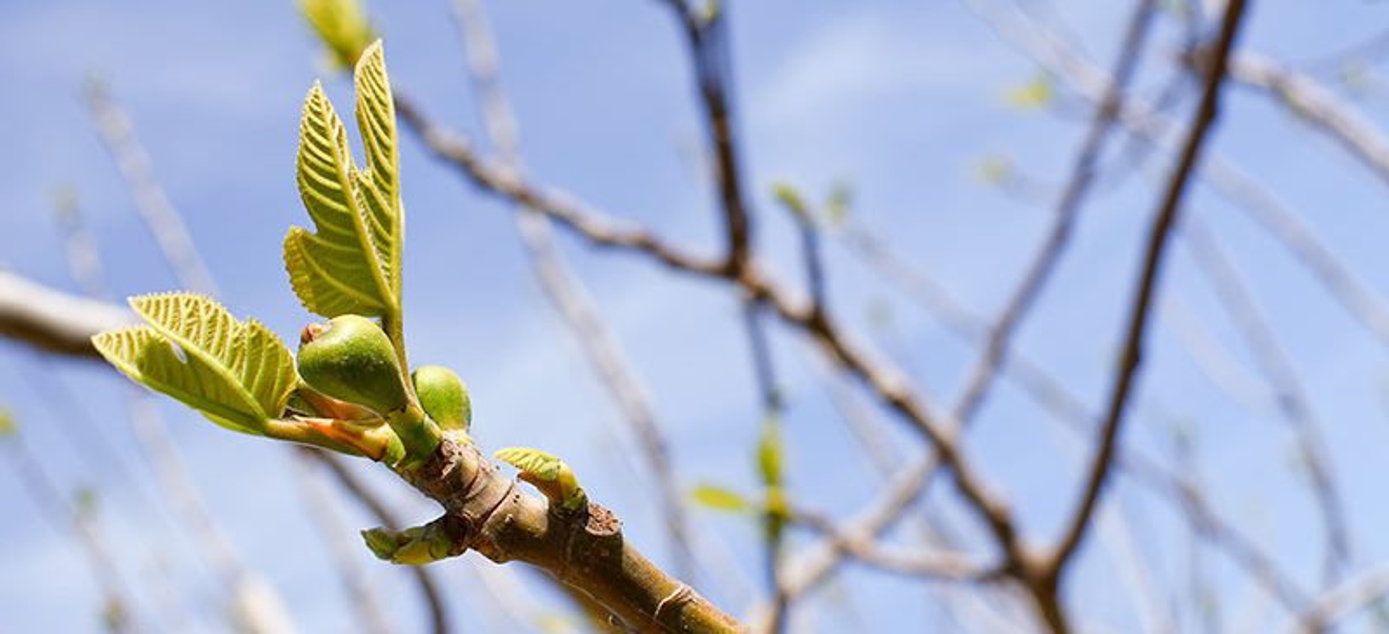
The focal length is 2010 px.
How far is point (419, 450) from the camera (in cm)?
34.1
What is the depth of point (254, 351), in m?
0.338
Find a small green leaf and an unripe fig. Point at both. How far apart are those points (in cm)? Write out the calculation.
Small green leaf: pixel (348, 205), depth ≈ 34.2 cm
Unripe fig: pixel (353, 363), depth ≈ 32.9 cm
Difference across the image ≈ 2.7 cm
Depth difference = 34.2 - 32.9 = 1.3 cm
Straight-line distance = sqrt(difference across the image^2 + depth difference^2) = sqrt(2.7^2 + 1.3^2) = 3.0 cm
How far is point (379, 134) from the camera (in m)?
0.343
